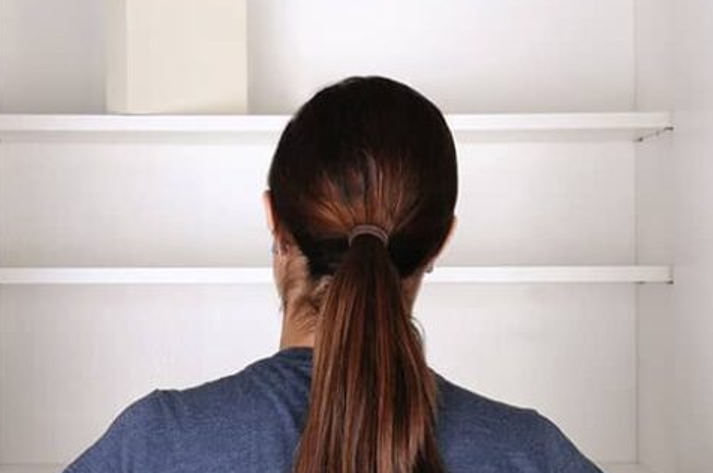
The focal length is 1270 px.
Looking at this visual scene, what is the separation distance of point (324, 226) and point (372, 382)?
0.43 ft

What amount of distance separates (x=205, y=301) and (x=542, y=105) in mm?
612

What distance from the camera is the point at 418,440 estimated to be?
3.24 ft

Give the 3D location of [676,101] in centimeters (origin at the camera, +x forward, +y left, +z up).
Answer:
(178, -44, 19)

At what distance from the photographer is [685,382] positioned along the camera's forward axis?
1742mm

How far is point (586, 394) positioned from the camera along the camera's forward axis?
200 centimetres

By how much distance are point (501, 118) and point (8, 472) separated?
35.7 inches

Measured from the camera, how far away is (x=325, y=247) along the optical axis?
1.03 metres

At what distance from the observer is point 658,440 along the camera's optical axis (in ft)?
6.20

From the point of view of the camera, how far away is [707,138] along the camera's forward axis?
1627 mm

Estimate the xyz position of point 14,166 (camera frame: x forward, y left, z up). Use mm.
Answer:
(1946, 529, 108)

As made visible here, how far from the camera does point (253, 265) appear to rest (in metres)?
1.99

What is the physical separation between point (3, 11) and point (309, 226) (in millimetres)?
1121

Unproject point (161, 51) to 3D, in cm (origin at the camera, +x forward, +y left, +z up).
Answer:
(173, 27, 25)

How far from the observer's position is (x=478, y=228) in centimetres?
200

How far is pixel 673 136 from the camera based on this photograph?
70.9 inches

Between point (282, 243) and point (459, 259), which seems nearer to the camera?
point (282, 243)

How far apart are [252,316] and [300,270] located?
3.05 ft

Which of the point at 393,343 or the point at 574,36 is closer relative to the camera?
the point at 393,343

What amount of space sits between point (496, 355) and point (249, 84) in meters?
0.57

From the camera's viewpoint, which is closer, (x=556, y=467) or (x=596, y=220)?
(x=556, y=467)
